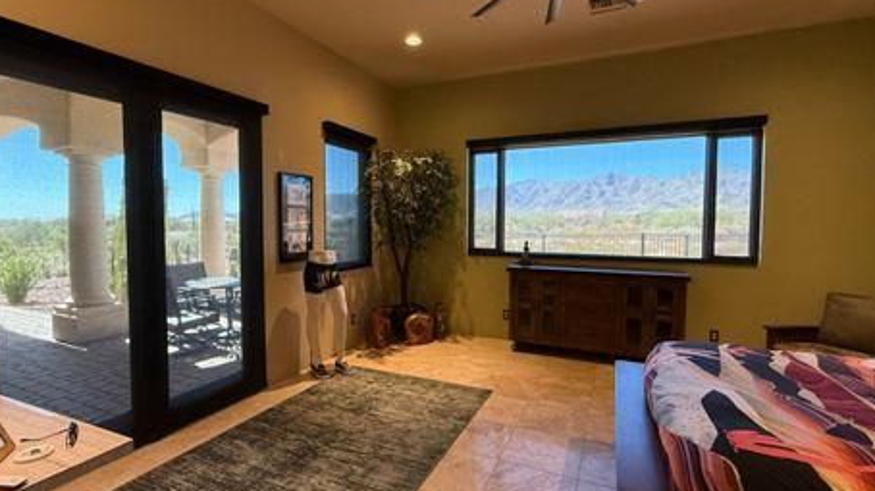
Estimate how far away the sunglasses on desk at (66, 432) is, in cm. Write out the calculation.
Edge pixels: (21, 443), (79, 422)
Actual span ≈ 20.1 cm
Span in pixels = √((79 − 21)² + (443 − 422)²) = 62 px
Focal length ≈ 420 px
Distance = focal length × actual span ÷ span in pixels = 420 × 20.1 ÷ 62 = 136.2 cm
